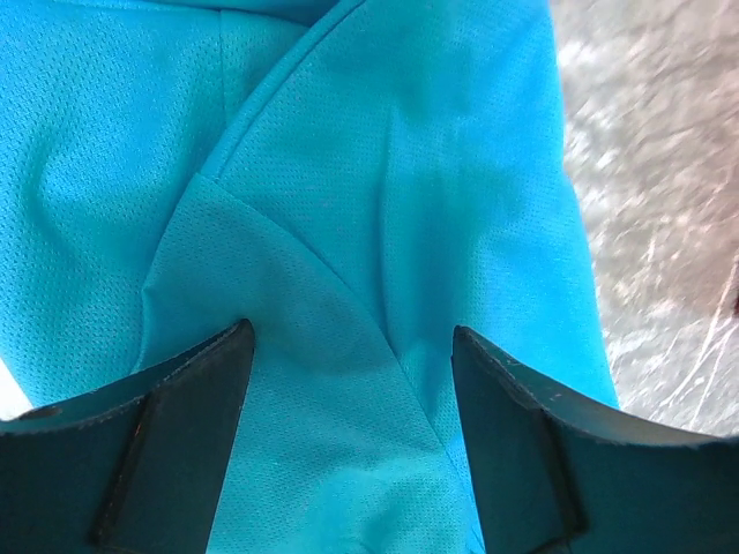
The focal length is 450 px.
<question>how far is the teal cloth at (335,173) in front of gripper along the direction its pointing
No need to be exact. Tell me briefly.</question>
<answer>38 millimeters forward.</answer>
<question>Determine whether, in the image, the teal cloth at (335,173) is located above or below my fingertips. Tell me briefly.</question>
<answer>The teal cloth at (335,173) appears above the fingertips in the image.</answer>
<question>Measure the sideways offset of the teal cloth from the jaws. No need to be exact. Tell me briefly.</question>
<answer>Looks like 5 millimeters to the left.</answer>
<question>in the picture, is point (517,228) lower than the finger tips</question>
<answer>No.</answer>
